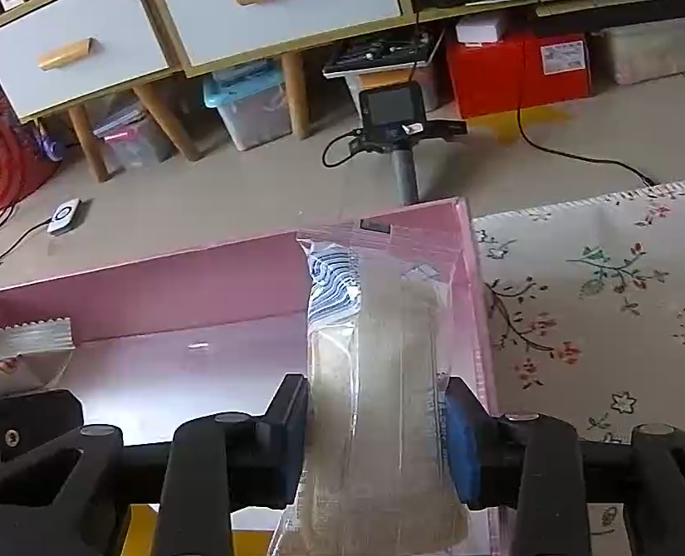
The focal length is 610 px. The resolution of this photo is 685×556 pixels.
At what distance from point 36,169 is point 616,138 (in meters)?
1.21

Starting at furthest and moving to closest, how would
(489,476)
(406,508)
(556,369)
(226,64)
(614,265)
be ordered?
1. (226,64)
2. (614,265)
3. (556,369)
4. (406,508)
5. (489,476)

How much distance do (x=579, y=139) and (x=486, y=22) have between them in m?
0.24

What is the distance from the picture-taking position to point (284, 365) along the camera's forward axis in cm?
26.1

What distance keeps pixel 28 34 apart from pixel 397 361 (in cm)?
109.6

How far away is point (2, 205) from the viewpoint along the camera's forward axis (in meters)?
1.28

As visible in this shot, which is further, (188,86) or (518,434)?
(188,86)

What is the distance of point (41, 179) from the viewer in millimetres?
1304

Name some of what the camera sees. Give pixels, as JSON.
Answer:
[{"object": "clear-wrapped cracker pack", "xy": [381, 387]}]

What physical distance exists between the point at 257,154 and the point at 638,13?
2.318 ft

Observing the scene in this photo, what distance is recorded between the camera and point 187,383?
269 mm

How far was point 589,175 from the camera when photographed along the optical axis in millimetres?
805

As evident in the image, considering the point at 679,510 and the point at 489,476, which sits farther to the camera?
the point at 489,476

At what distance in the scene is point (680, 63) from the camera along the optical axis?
896mm

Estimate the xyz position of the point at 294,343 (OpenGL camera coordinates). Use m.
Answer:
(-0.021, -0.029, -0.268)

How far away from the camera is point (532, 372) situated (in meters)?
0.23

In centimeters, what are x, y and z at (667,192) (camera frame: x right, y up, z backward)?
(15.7, 4.0, -26.9)

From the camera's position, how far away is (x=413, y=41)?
93.3 centimetres
